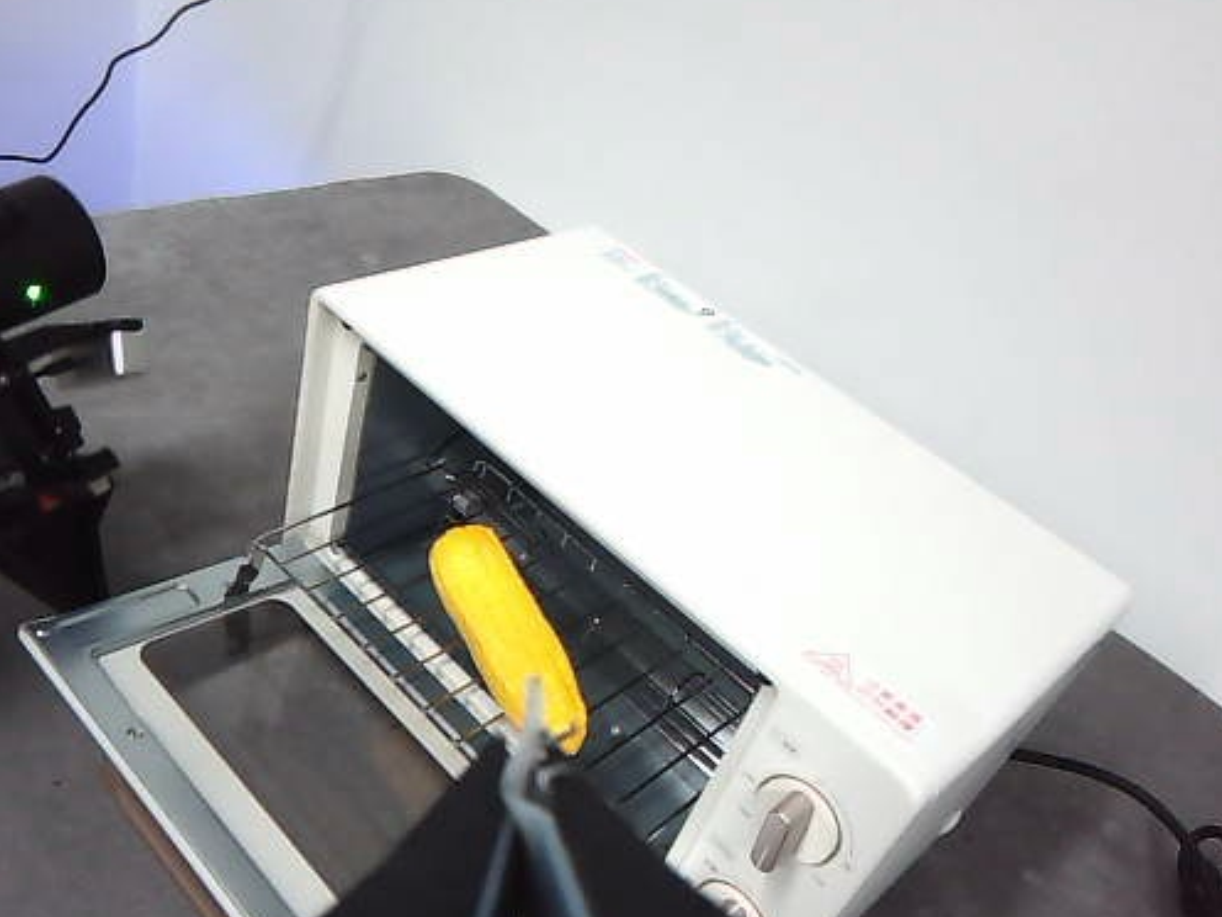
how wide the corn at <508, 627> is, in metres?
About 0.040 metres.
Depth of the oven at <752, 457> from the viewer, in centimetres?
I'd estimate 52.4 centimetres.
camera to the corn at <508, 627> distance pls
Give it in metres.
The depth is 0.522 metres.
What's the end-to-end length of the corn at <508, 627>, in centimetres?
That's around 12.4 centimetres.
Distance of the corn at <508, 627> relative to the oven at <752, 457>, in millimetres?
Approximately 140 millimetres.
